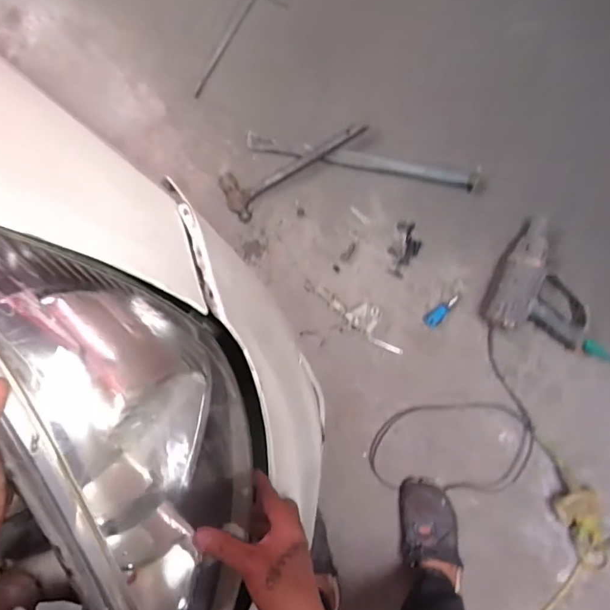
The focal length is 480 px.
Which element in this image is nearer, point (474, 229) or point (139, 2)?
point (474, 229)

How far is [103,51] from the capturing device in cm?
129.7

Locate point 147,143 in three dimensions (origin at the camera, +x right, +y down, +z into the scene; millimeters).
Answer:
(-422, -426, 1244)

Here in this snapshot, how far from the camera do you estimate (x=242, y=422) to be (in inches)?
20.20

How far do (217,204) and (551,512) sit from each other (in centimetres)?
103.3

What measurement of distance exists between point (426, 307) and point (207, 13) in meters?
0.91

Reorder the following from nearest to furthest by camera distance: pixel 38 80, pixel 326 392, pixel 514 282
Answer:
1. pixel 514 282
2. pixel 326 392
3. pixel 38 80

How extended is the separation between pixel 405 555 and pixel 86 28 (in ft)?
5.17

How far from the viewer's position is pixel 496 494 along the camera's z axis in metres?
1.08

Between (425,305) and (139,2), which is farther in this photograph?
(139,2)

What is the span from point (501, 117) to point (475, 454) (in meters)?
0.80

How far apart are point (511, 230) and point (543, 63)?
401mm

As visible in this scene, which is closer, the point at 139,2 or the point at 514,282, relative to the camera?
the point at 514,282

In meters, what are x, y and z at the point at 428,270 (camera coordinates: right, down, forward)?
(0.269, -0.072, 1.117)

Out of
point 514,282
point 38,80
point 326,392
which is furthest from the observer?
point 38,80

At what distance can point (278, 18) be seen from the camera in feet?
4.04

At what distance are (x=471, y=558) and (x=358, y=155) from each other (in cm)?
96.5

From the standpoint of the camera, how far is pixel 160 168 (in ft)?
4.05

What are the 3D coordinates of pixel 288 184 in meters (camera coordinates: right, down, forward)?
(-0.046, -0.290, 1.182)

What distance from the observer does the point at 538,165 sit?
1.15 m

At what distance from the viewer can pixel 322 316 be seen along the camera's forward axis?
113.2 centimetres

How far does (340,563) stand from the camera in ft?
3.48

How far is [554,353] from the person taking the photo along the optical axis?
1.04m
